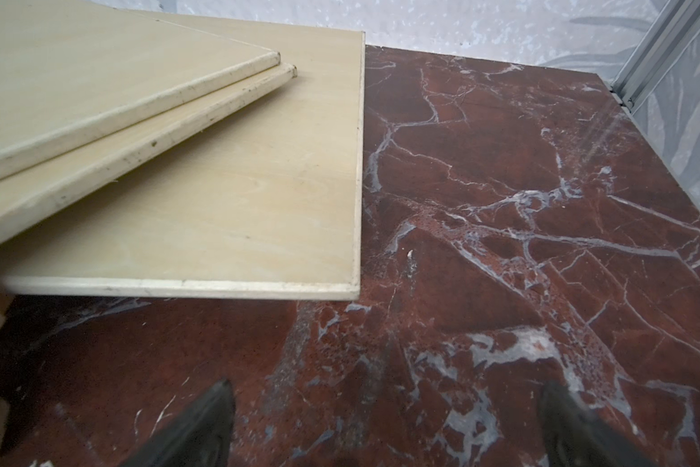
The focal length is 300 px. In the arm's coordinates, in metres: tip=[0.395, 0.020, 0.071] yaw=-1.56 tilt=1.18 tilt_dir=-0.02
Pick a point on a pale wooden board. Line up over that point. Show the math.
Pale wooden board: pixel (71, 68)
Spot straight below the gripper: (374, 427)
Offset right in the image ≈ -0.168 m
Offset up in the image ≈ 0.133 m
Image right, in the arm's axes = (cos(yaw), sin(yaw)) = (cos(-1.56), sin(-1.56)) = (0.011, -1.000)
Image up, in the arm's axes = (-sin(yaw), cos(yaw)) = (1.000, 0.011)
Move = offset right × image right + offset up × image up = -0.168 × (0.011, -1.000) + 0.133 × (1.000, 0.011) = (0.131, 0.169) m
Goal = tip + move = (0.395, 0.020) + (0.131, 0.169) = (0.526, 0.189) m
Length of the move = √(0.131² + 0.169²) = 0.214 m
Lined up to begin with (within 0.02 m)? 0.214 ≥ 0.02, so no
